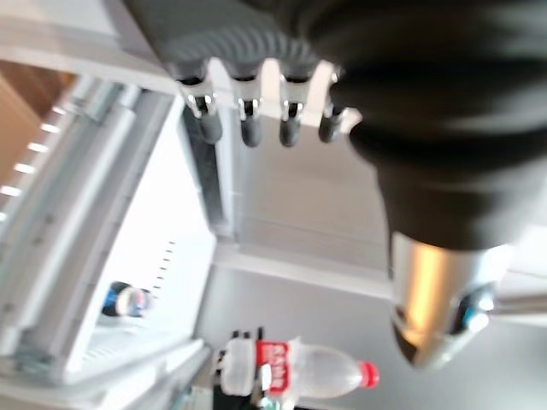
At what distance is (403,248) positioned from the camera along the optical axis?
0.09m

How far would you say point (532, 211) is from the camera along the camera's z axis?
0.07 meters

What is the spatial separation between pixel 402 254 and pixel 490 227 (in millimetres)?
26

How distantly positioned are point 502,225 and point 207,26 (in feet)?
0.29

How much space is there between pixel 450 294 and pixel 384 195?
40mm

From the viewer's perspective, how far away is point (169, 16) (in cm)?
6.4

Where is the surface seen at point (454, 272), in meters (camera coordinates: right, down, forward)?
(0.053, 0.016, 0.081)

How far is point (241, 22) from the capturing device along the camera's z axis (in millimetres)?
62

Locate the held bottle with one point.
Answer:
(308, 374)

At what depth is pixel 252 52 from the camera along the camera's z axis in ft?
0.24

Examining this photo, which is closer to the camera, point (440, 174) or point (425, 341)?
point (440, 174)

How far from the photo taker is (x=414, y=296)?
0.10 metres

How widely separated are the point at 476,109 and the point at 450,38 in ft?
0.04

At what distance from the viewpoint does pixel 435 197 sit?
68 mm

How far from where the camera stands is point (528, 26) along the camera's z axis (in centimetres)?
4.1

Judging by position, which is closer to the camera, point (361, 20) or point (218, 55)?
point (361, 20)

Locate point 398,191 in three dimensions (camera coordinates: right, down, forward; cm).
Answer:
(3.3, -0.8, 7.3)

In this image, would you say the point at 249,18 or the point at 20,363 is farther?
the point at 20,363
